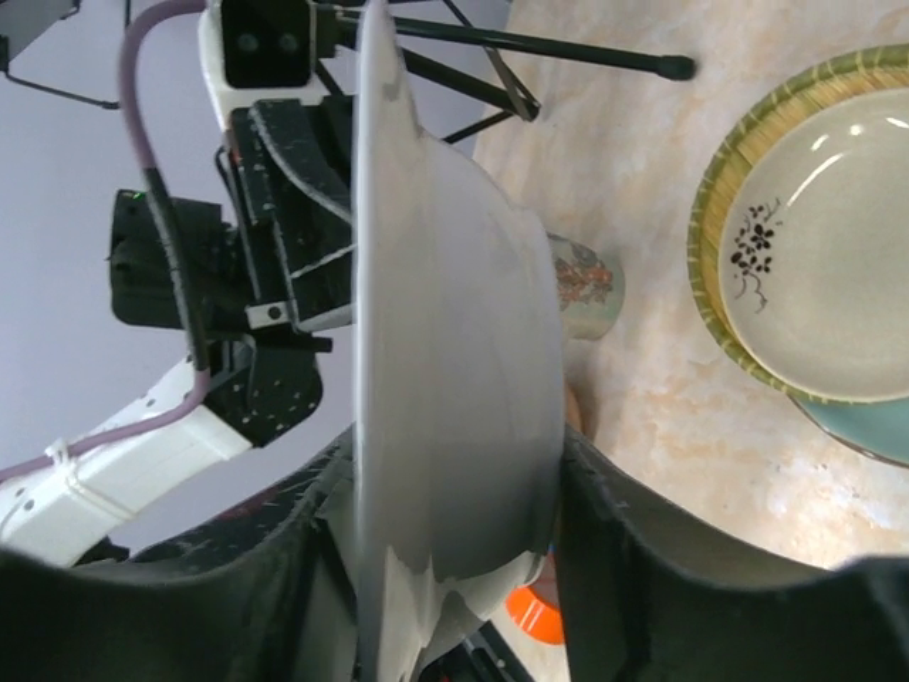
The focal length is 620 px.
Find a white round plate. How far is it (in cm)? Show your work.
Pixel: (855, 320)
Opposite edges: (844, 400), (898, 90)
Span in the image = sqrt((898 - 844)^2 + (400 - 90)^2) = 315 px
Physical span ≈ 15.1 cm
Depth = focal length * physical span / span in the image = 620 * 15.1 / 315 = 29.7 cm
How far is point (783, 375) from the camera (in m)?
0.326
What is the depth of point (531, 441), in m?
0.111
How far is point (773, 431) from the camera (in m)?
0.370
